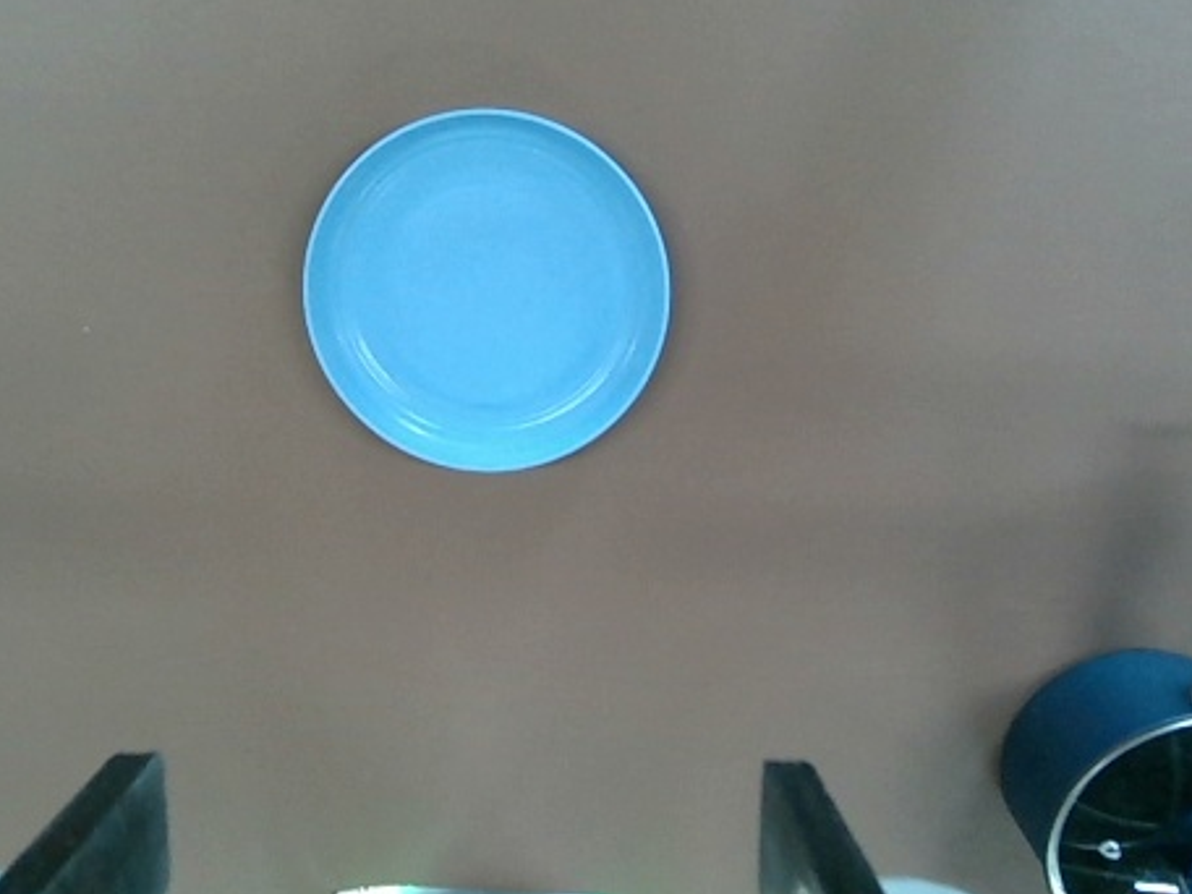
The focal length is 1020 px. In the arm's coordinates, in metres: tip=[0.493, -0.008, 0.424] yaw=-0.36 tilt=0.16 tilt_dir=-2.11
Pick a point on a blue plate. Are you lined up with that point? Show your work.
Blue plate: at (490, 294)
Going straight down, the gripper lands at: (533, 320)
Error right in the image: about -0.025 m
Error up in the image: about 0.015 m
Image right, in the arm's axes = (cos(yaw), sin(yaw)) = (cos(-0.36), sin(-0.36)) = (0.936, -0.352)
Image up, in the arm's axes = (-sin(yaw), cos(yaw)) = (0.352, 0.936)
Move = error right * image right + error up * image up = -0.025 * (0.936, -0.352) + 0.015 * (0.352, 0.936) = (-0.018, 0.023) m
Goal = tip + move = (0.493, -0.008) + (-0.018, 0.023) = (0.475, 0.015) m
Distance to move = sqrt((-0.018)^2 + 0.023^2) = 0.029 m
Lined up (within 0.02 m)? 0.029 >= 0.02, so no
